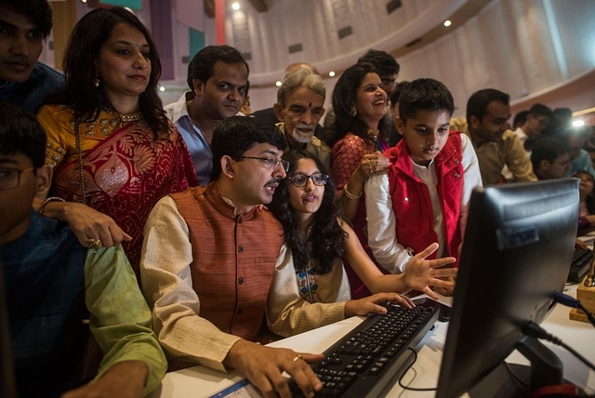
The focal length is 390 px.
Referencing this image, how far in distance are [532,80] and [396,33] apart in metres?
1.91

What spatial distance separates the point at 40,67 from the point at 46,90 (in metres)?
0.13

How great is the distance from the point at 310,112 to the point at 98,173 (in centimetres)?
110

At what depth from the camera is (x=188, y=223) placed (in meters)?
1.24

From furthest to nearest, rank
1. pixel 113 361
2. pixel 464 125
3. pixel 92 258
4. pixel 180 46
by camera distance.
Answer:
pixel 180 46 > pixel 464 125 > pixel 92 258 > pixel 113 361

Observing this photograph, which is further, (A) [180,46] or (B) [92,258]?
(A) [180,46]

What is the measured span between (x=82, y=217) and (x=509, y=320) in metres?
0.99

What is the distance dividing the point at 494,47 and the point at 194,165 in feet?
17.5

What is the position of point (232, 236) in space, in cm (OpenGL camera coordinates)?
(-22, -13, -131)

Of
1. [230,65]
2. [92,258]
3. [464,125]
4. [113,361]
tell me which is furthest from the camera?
[464,125]

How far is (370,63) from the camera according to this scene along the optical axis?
2246mm

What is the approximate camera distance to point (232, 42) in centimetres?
476

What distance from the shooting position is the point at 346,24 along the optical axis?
3.71m

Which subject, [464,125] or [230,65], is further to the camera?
[464,125]

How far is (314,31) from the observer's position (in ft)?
12.8

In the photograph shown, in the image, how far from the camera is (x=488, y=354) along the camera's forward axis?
64cm

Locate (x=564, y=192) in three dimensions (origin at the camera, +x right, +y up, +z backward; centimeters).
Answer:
(51, 1, -74)

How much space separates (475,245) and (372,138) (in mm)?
1709

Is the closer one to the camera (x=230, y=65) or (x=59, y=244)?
(x=59, y=244)

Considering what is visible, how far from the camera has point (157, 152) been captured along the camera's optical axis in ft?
4.71

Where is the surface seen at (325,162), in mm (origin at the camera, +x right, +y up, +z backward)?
(154, 199, -2090)

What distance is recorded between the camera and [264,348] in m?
0.88

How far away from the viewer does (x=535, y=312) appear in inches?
29.9
